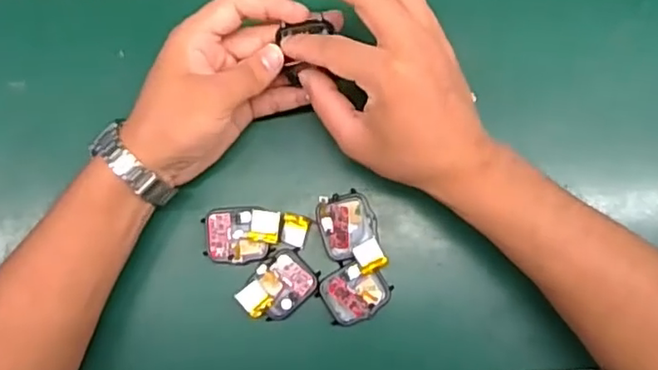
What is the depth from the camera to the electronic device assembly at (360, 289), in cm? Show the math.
Opposite edges: (326, 306), (384, 278)
Physical size across the view ≈ 4.6 cm
Size in pixels = sqrt((384 - 326)^2 + (306 - 278)^2) = 64 px
Focal length ≈ 600 px
Distance = focal length * physical size / size in pixels = 600 * 4.6 / 64 = 43.1 cm
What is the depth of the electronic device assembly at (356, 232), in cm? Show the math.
Opposite edges: (339, 194), (362, 274)
Physical size across the view ≈ 5.8 cm
Size in pixels = sqrt((362 - 339)^2 + (274 - 194)^2) = 83 px
Distance = focal length * physical size / size in pixels = 600 * 5.8 / 83 = 41.9 cm
